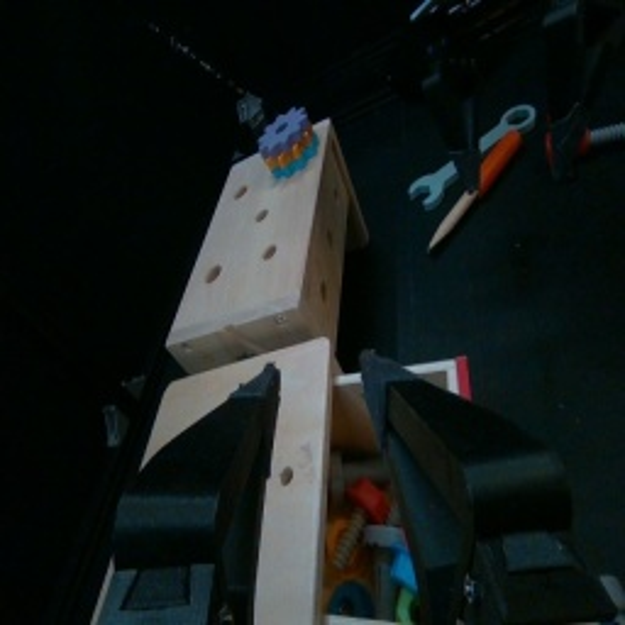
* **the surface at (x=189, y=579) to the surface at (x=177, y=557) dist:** 0.004 metres
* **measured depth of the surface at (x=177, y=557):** 0.068 metres
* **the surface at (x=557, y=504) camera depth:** 0.072 metres
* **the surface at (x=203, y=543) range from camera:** 0.068 metres
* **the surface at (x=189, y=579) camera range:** 0.068 metres
